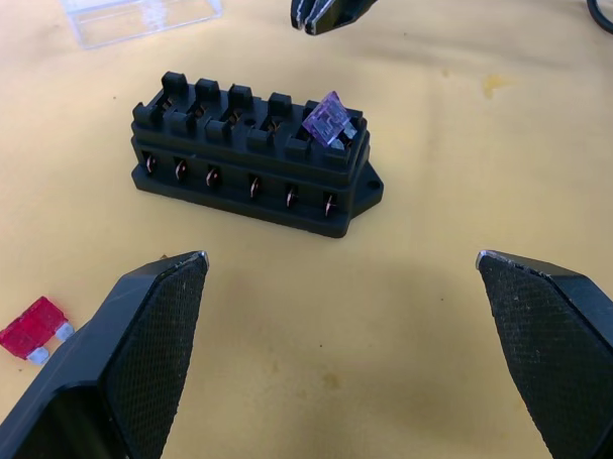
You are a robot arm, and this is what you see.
i need the depth for pixel (44,248)
Use cm. Roughly is fine. Digits only.
Answer: 15
Distance of pixel (340,160) from camera < 9 cm?
Answer: no
Measure pixel (212,206) to pixel (480,156), straight line. Use cm. Roughly is fine. Digits only.
Answer: 13
Find the depth of pixel (212,206). Use cm. Roughly is fine. Digits only.
Answer: 16
I'd like the distance from the camera to pixel (310,190). Use cm. Roughly is fine. Digits only.
Answer: 15
